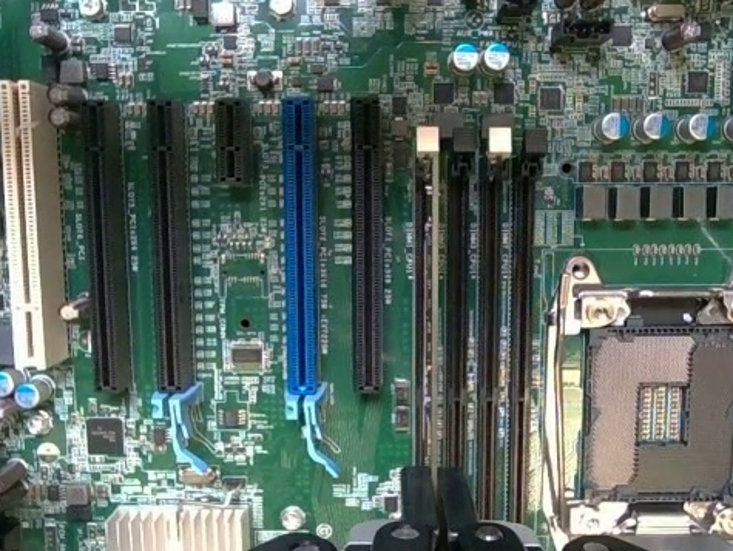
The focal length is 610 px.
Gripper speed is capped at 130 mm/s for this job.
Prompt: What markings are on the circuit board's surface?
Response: Small white printed lettering and outlines mark the green board.

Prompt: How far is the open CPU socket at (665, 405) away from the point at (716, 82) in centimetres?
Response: 10.4

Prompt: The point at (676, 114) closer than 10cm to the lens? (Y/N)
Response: N

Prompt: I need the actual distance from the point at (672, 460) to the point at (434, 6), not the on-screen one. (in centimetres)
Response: 16.4

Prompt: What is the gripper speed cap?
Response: 130 mm/s

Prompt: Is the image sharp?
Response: It is a little soft, but the main parts are clear enough to make out.

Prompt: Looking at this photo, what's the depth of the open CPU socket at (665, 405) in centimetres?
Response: 19.4

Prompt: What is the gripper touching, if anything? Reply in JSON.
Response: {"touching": "upright memory module in the leftmost memory slot"}

